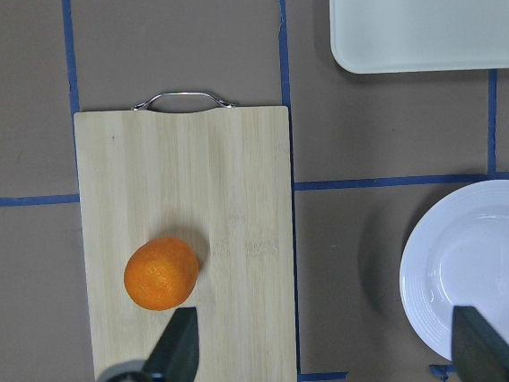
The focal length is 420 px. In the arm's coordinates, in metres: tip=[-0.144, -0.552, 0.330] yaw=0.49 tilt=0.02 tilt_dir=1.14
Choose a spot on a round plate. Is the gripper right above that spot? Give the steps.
Round plate: at (490, 249)
Spot straight below the gripper: (295, 190)
Gap right in the image ≈ 0.236 m
Gap up in the image ≈ -0.075 m
Image right, in the arm's axes = (cos(yaw), sin(yaw)) = (cos(0.49), sin(0.49)) = (0.882, 0.471)
Image up, in the arm's axes = (-sin(yaw), cos(yaw)) = (-0.471, 0.882)
Move = gap right * image right + gap up * image up = 0.236 * (0.882, 0.471) + (-0.075) * (-0.471, 0.882) = (0.243, 0.045) m
Goal = tip + move = (-0.144, -0.552) + (0.243, 0.045) = (0.099, -0.507) m
Length of the move = sqrt(0.243^2 + 0.045^2) = 0.247 m
Lined up (within 0.02 m)? 0.247 >= 0.02, so no
